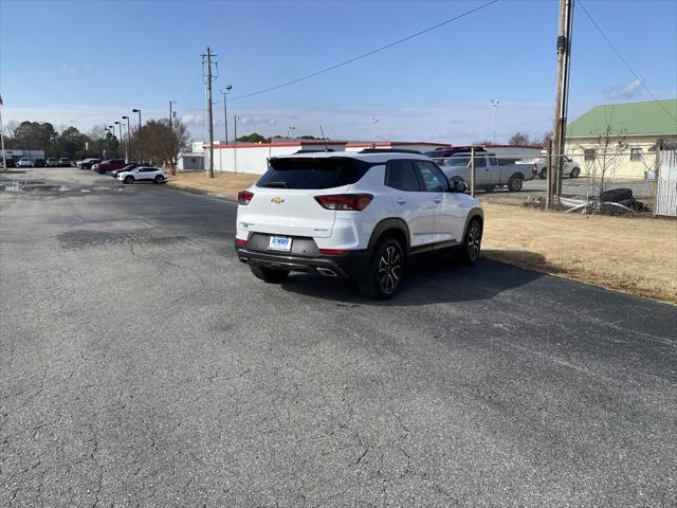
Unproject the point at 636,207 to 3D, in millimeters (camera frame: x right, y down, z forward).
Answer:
(8427, -1302, 15250)

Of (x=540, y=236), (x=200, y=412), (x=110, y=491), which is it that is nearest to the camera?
(x=110, y=491)

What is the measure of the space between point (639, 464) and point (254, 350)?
10.0 ft

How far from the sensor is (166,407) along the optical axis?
12.3ft

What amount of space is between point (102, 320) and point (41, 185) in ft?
127

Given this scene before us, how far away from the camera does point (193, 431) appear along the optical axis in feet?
11.3

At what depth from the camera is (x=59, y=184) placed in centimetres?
4062

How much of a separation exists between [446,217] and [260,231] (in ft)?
9.53

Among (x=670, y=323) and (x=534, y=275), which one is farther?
(x=534, y=275)

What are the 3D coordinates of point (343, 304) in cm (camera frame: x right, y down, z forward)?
(6, 59, 638)

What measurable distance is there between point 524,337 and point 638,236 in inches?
304

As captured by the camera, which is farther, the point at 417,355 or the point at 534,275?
the point at 534,275

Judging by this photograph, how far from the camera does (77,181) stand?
46.2 metres

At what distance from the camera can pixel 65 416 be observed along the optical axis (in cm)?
362

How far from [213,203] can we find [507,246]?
15.6m

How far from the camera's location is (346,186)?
605 cm

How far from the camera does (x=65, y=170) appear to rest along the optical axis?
250ft

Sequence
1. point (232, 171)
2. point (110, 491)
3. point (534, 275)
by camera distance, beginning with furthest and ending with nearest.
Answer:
point (232, 171) > point (534, 275) > point (110, 491)

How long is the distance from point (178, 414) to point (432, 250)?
189 inches

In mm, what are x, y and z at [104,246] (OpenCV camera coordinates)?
(-4688, -159, 10781)

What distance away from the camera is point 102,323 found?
566cm

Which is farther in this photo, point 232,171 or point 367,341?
point 232,171

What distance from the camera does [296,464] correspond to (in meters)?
3.08
